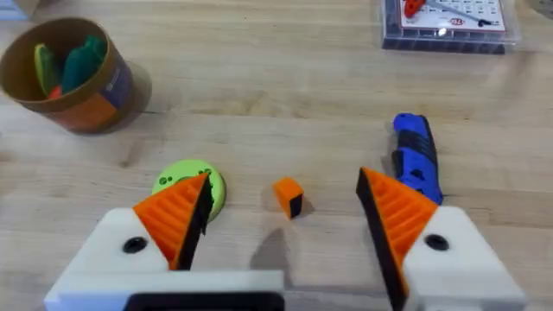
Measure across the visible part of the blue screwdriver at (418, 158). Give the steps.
Actual size: about 5.1 cm
Opposite edges: (393, 162), (436, 156)
Apparent size = sqrt((436 - 393)^2 + (162 - 156)^2) = 43 px
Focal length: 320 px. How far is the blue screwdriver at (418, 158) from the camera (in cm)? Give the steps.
Distance = focal length * actual size / apparent size = 320 * 5.1 / 43 = 38.0 cm
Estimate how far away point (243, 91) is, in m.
0.477
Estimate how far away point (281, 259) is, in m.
0.377
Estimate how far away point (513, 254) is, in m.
0.367
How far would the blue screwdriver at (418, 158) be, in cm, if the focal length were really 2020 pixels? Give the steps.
Distance = focal length * actual size / apparent size = 2020 * 5.1 / 43 = 239.6 cm
